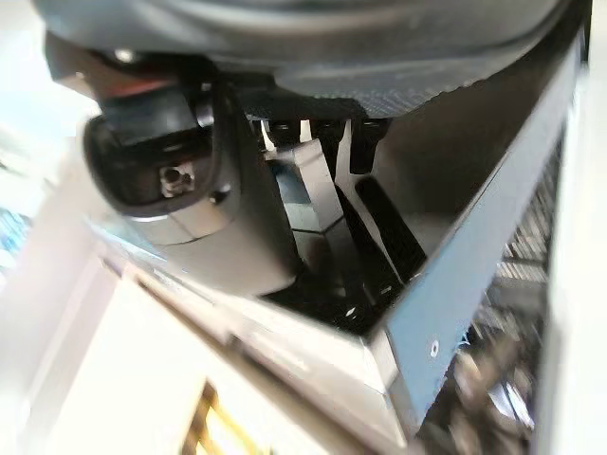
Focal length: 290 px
How far into the scene is the spot at pixel column 243, row 134, counting from the camera (centimetres)?
=> 6.2 cm
From the camera, how far is the spot at pixel column 414, row 323 (centimetres)?
=> 9.7 cm
What is the distance between the camera and the spot at pixel column 359, row 109 (centimetres)?
=> 8.7 cm
